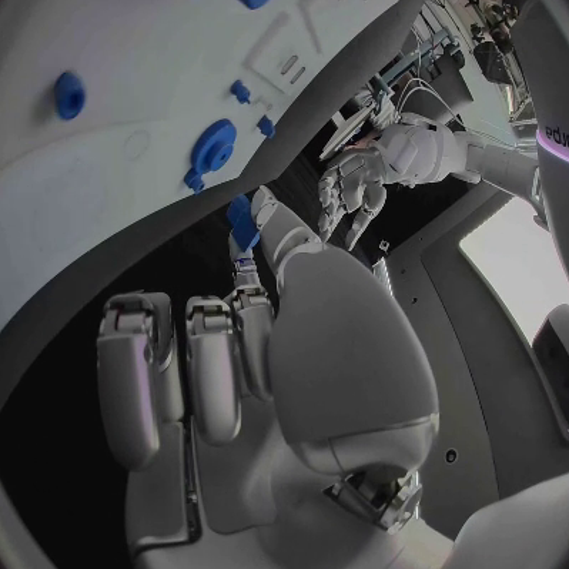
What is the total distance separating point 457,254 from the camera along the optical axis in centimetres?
176.8

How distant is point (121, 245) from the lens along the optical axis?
7.57 inches

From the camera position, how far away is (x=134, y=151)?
0.352 feet

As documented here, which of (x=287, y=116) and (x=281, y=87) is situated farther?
(x=287, y=116)

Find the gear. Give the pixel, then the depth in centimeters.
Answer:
(213, 149), 17.9 centimeters

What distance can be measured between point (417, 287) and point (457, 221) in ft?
3.368

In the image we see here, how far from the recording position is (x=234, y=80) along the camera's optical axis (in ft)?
0.441

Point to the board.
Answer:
(123,107)

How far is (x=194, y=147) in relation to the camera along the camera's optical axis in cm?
17.1

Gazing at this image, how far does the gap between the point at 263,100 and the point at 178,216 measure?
202 millimetres

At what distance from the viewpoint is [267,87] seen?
0.181 m

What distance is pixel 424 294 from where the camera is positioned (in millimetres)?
1970

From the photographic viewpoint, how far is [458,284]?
157.1cm

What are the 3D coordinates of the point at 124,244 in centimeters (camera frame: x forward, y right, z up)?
(19.7, -20.6, 4.0)

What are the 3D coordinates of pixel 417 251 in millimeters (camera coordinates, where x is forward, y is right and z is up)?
(2502, 2013, 389)

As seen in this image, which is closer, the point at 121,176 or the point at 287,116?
the point at 121,176

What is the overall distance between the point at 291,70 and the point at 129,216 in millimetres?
220

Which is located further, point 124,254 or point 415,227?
point 415,227

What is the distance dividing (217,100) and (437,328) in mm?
2216
